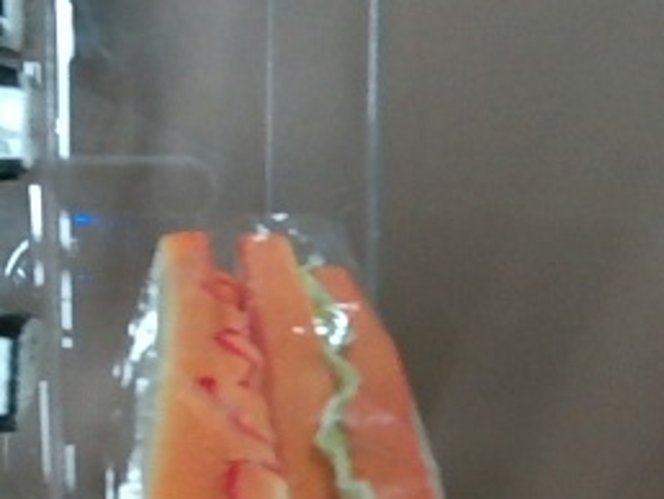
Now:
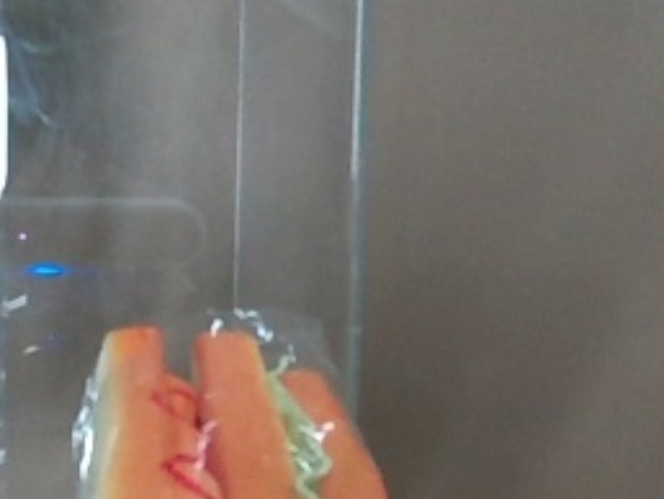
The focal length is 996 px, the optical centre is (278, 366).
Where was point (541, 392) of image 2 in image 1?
[552, 306]
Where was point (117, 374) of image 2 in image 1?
[172, 268]
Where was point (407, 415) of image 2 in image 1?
[428, 329]
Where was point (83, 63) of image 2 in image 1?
[125, 7]
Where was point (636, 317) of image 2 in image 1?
[642, 236]
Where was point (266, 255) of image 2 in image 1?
[296, 183]
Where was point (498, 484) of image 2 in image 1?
[512, 393]
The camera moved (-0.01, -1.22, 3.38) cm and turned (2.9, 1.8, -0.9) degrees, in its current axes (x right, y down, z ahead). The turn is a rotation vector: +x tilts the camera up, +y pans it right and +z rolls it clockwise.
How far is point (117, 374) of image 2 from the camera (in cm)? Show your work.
Match in image 1: (172, 268)
Lens distortion: small
Without the rotation = (172, 268) rotated by (-2.9, -1.8, 0.9) degrees = (142, 317)
Disparity in y = 317 − 374 = -57 px
Pixels from centre = 317 − 366 = -49 px
Depth = (focal length × move down − pixels from centre × move ahead) / disparity = (996 × (-1.22) − (-49) × 3.38) / (-57) = (-1215.12 − (-165.62)) / (-57) = -1049.5 / (-57) = 18.4 cm
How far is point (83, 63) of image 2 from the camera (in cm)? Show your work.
Match in image 1: (125, 7)
Lens distortion: small
Without the rotation = (125, 7) rotated by (-2.9, -1.8, 0.9) degrees = (101, 59)
Disparity in x = 101 − 83 = 18 px
Pixels from centre = 101 − 278 = -177 px
Depth = (focal length × move right − pixels from centre × move ahead) / disparity = (996 × (-0.01) − (-177) × 3.38) / 18 = (-9.96 − (-598.26)) / 18 = 588.3 / 18 = 32.7 cm
